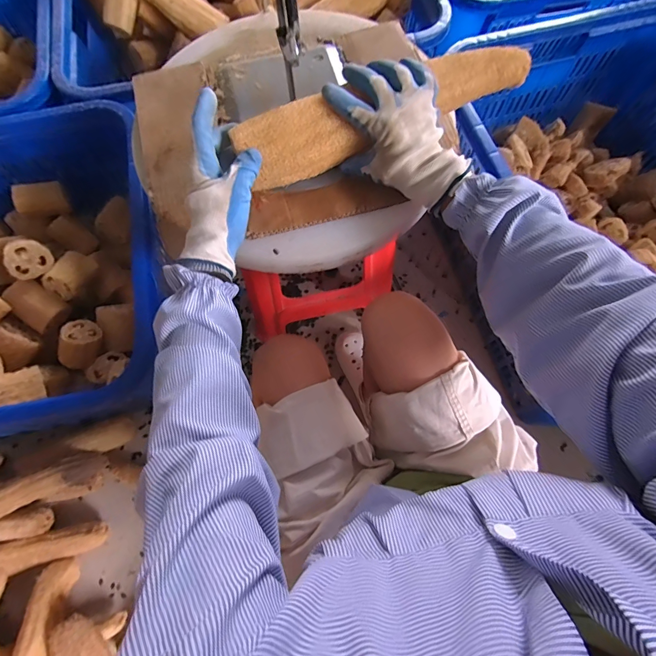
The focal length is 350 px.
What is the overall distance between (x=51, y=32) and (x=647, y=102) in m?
1.41

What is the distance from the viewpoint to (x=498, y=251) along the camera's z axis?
0.38 meters

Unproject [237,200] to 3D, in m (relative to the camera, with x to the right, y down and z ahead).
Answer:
(-0.096, -0.134, 0.375)

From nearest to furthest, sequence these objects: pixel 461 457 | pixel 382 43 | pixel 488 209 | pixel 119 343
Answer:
pixel 488 209 < pixel 461 457 < pixel 382 43 < pixel 119 343

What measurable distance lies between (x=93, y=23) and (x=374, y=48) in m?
0.76

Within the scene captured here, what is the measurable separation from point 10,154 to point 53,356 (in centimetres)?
40.7

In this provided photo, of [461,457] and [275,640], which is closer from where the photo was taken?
[275,640]

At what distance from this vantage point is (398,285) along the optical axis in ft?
3.21

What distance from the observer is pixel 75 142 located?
71.2cm

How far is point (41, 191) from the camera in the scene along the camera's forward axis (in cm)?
75.2

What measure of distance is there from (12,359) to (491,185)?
0.84 metres

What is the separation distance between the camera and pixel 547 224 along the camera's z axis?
0.35 metres

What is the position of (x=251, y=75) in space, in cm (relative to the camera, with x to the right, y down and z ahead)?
(-11.4, -37.4, 52.6)

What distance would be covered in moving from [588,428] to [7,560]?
101.8 centimetres

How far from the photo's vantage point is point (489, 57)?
42.8cm

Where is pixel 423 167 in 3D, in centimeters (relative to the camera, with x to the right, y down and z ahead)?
(10.8, -18.2, 40.3)

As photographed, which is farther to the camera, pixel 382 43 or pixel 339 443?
pixel 382 43

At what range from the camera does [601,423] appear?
0.29 metres

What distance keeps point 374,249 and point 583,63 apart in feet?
2.65

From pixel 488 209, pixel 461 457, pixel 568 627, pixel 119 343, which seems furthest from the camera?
pixel 119 343

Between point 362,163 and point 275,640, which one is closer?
point 275,640

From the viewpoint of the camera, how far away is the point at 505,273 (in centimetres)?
37.8

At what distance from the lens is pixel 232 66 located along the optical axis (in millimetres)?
542
